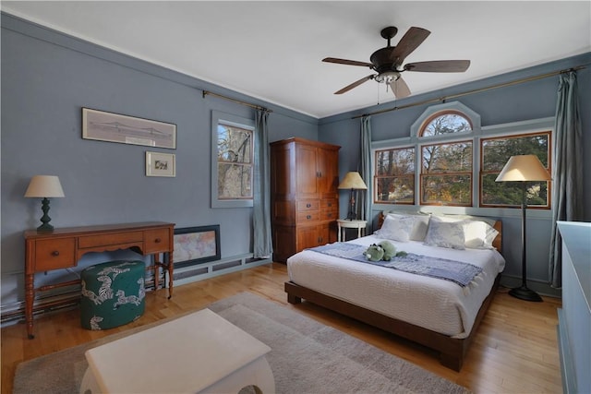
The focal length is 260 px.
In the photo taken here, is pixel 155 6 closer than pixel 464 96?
Yes

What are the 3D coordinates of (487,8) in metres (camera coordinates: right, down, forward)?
(1.65, -1.62, 2.23)

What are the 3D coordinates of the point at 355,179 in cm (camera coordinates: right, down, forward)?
(102, -30, 443)

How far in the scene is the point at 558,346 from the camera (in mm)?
2051

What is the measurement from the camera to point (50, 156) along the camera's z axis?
8.43 feet

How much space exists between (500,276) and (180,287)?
4209 millimetres

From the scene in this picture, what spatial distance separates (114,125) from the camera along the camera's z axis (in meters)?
2.93

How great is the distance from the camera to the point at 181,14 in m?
2.33

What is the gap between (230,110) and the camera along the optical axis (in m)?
4.02

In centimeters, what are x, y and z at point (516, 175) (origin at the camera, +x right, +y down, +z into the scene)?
(248, -24, 289)

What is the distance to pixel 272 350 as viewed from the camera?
2020 millimetres

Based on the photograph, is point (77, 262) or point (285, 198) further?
point (285, 198)

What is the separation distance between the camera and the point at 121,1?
218cm

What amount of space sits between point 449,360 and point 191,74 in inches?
163

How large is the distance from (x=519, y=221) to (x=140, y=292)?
4.53 m

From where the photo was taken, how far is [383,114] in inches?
181

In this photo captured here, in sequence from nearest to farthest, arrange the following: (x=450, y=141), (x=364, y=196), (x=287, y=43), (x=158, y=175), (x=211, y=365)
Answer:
(x=211, y=365) < (x=287, y=43) < (x=158, y=175) < (x=450, y=141) < (x=364, y=196)

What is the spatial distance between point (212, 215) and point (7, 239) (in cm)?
204

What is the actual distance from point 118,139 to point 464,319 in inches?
147

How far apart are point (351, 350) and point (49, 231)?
283 cm

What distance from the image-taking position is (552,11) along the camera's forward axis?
225 cm

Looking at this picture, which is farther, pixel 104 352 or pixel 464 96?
pixel 464 96

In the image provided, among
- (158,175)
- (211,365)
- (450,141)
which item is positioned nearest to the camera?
(211,365)
